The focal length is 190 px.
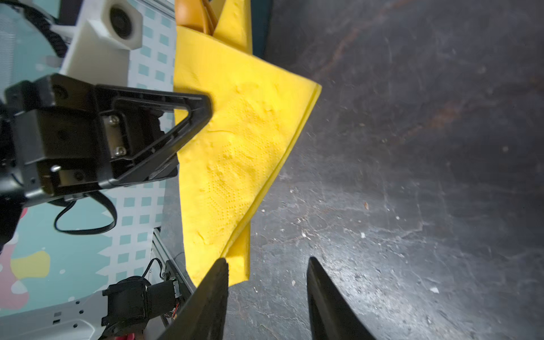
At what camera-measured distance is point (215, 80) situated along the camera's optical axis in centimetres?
12.9

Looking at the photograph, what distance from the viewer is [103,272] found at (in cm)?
61.7

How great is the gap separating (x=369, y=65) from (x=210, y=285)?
200mm

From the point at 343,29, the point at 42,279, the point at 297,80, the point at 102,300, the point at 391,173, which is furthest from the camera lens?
the point at 42,279

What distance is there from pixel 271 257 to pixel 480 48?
0.260m

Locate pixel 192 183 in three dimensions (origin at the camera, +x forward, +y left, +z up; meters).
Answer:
(0.129, 0.051, -0.013)

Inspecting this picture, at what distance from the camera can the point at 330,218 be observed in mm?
191

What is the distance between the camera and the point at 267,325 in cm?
24.3

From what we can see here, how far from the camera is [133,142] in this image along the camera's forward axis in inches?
5.35

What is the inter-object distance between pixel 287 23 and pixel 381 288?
0.981ft

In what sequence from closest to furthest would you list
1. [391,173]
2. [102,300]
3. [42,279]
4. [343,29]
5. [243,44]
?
[243,44] < [391,173] < [343,29] < [102,300] < [42,279]

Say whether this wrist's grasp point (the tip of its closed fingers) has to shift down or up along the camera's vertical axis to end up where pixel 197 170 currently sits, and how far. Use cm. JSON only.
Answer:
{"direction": "up", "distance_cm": 4.6}

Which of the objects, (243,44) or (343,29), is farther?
(343,29)

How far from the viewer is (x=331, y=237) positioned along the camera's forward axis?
0.622 ft

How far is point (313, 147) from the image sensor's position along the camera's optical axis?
0.699 ft

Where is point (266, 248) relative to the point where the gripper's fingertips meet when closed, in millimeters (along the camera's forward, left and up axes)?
(161, 0, -58)

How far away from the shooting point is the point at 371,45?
0.175 meters

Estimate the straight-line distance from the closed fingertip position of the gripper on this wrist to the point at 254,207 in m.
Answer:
0.033

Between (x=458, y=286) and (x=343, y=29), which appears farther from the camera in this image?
(x=343, y=29)

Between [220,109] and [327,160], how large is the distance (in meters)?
0.122

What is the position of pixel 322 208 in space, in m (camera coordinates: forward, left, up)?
(0.199, -0.058, -0.044)

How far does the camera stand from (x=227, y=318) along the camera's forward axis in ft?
1.011

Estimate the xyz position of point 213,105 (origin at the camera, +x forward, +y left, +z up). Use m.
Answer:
(0.131, 0.037, 0.037)

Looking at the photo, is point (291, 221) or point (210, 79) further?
point (291, 221)

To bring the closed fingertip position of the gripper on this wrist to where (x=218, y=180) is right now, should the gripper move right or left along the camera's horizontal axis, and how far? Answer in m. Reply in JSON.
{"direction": "left", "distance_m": 0.030}

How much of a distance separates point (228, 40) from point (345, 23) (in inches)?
5.35
